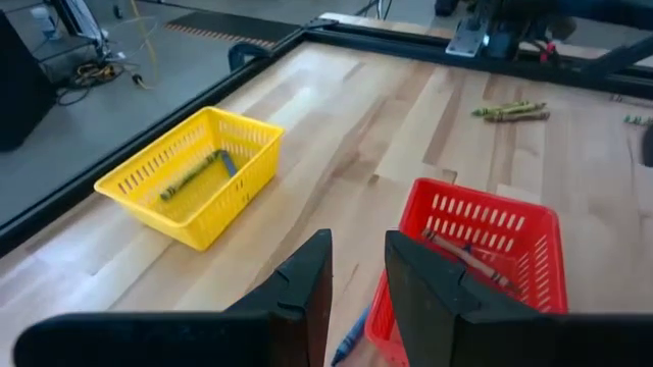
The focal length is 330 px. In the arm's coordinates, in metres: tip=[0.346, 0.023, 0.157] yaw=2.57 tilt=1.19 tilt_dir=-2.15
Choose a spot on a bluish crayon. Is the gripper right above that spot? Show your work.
Bluish crayon: at (350, 334)
Where the gripper would land: below the image
Error right in the image ≈ 0.006 m
Error up in the image ≈ 0.042 m
Image right, in the arm's axes = (cos(yaw), sin(yaw)) = (cos(2.57), sin(2.57)) = (-0.841, 0.541)
Image up, in the arm's axes = (-sin(yaw), cos(yaw)) = (-0.541, -0.841)
Move = error right · image right + error up · image up = 0.006 · (-0.841, 0.541) + 0.042 · (-0.541, -0.841) = (-0.028, -0.032) m
Goal = tip + move = (0.346, 0.023) + (-0.028, -0.032) = (0.318, -0.009) m
Length of the move = √((-0.028)² + (-0.032)²) = 0.043 m
Lined up (within 0.02 m)? 0.043 ≥ 0.02, so no
